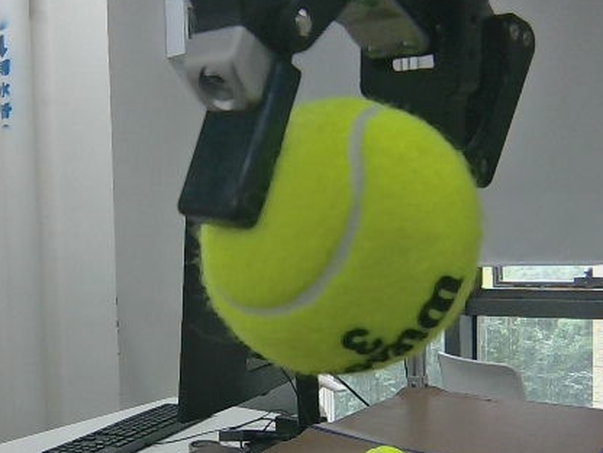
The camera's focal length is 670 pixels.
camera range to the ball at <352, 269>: 14.5 cm
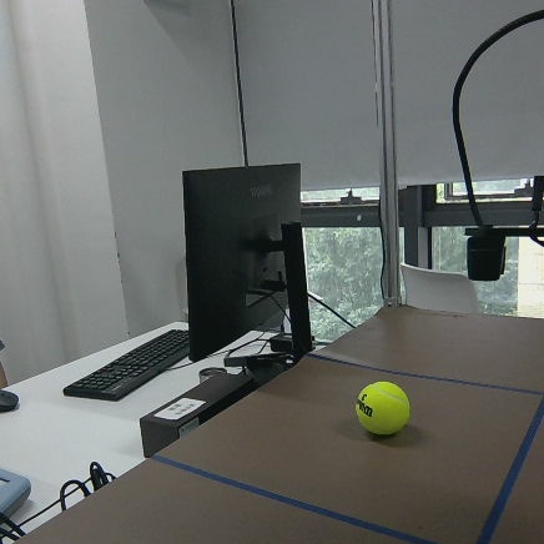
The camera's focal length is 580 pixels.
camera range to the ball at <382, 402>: 72.6 cm
